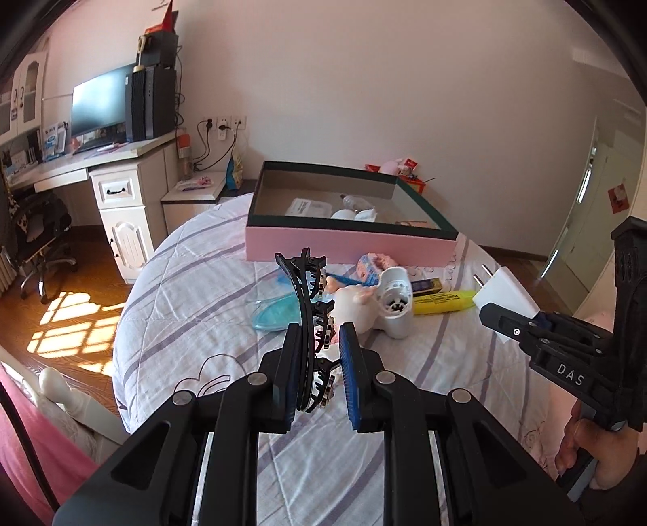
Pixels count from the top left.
The difference in camera distance, the pink box at (348, 243) minus the white plug at (506, 300), is 14.1cm.
The distance separating the white plug at (506, 300) and the black hair clip at (311, 320) is roughly 15.4cm.
Measured from the camera, the bed at (194, 283) is 24.2cm away.
From the viewpoint of this photo, the blue dish at (275, 316) is 22.5cm away.
The distance from the pink pig at (354, 305) to the pink box at (348, 243) is 12.6cm.
The distance from the spot at pixel (134, 303) to the yellow marker at (443, 302) is 33.8cm.
